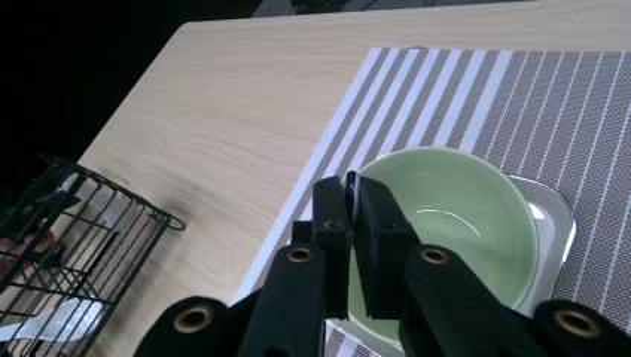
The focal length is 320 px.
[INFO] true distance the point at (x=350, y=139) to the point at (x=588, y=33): 221 mm
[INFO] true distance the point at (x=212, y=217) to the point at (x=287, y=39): 284 mm
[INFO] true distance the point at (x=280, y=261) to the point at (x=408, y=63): 333 mm
